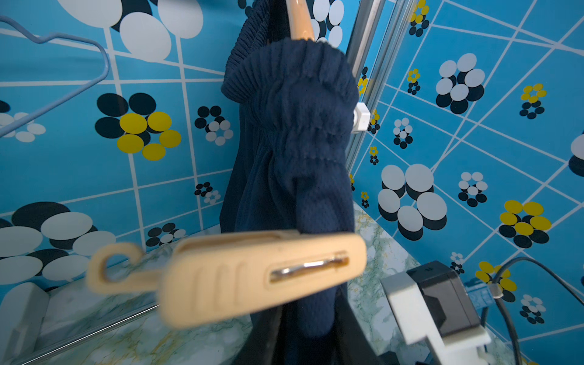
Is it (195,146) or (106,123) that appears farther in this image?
(195,146)

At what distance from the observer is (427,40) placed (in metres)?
0.499

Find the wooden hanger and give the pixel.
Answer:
(300, 22)

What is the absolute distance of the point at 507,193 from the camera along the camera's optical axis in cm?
44.8

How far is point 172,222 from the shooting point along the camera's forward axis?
46.0 cm

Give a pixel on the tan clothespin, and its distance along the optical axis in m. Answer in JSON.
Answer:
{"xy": [252, 271], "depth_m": 0.057}

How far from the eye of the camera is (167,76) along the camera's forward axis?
31.3 centimetres

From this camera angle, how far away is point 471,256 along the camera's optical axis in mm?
529

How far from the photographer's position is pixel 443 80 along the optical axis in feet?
1.616

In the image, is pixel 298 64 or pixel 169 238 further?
pixel 169 238

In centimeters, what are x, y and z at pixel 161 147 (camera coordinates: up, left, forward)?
(4.1, 24.8, 36.2)

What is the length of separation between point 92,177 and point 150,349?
28.2cm

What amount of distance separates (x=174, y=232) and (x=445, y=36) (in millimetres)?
761

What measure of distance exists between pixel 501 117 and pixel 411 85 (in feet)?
0.680

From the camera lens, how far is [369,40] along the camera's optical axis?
0.181 m

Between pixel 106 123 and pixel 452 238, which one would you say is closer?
pixel 106 123

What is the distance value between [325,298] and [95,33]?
1.215 feet

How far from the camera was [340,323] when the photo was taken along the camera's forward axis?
67mm

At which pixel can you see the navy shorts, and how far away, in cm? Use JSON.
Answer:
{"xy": [300, 126], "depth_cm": 7.7}

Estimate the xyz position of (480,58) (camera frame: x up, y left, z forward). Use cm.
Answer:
(22.5, -38.0, 43.4)
